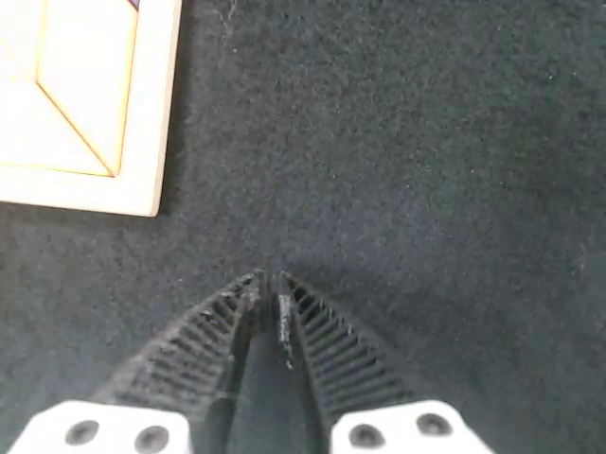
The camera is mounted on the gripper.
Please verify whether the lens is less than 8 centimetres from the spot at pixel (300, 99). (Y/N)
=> N.
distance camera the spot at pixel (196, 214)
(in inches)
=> The spot at pixel (196, 214) sits about 5.3 inches away.
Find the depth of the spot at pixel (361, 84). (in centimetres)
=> Estimated at 14.0 centimetres.
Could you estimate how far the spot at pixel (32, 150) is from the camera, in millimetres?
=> 127 millimetres from the camera.
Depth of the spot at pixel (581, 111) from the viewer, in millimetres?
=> I'd say 146 millimetres.
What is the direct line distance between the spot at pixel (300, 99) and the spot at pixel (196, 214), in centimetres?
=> Roughly 4.9 centimetres.
